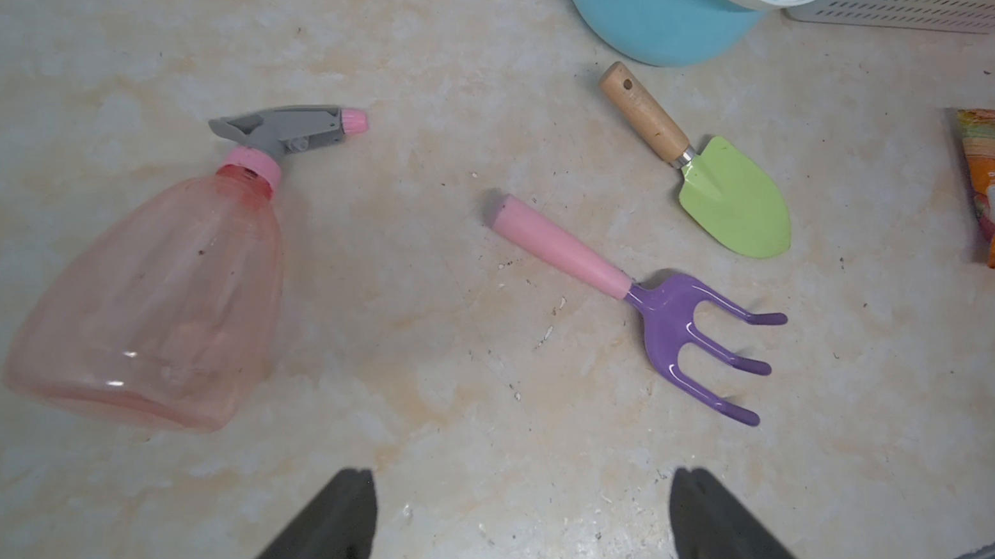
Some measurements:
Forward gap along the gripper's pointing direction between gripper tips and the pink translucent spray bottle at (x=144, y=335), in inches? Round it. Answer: 3
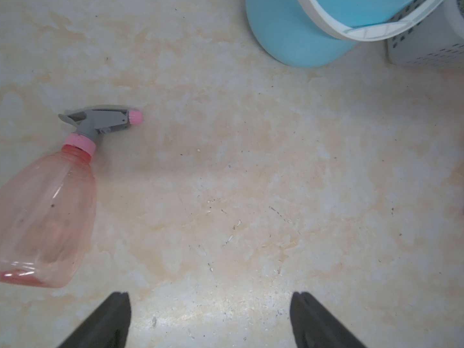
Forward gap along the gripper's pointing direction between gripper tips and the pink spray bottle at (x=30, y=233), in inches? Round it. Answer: 3
